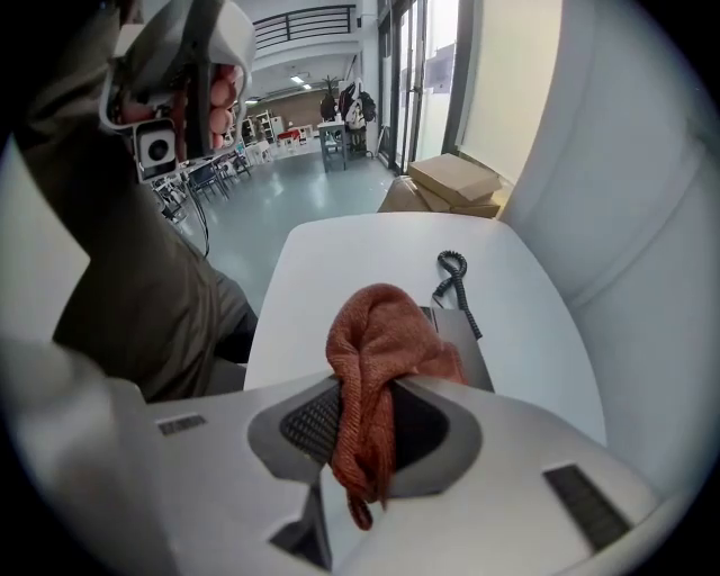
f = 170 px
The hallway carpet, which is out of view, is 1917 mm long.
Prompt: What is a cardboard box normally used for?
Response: Storing or shipping things

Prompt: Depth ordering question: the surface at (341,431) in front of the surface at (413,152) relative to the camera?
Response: Yep

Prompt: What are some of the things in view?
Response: Cloth, white table, coiled cord, cardboard boxes, chairs

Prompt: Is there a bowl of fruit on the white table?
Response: No, there is no bowl of fruit on the table.

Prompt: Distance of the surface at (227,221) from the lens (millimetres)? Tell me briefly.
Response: Approximately 1944 mm.

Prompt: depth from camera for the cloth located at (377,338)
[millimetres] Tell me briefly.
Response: Close to 102 mm.

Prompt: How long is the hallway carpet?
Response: The hallway carpet is 1917 mm long.

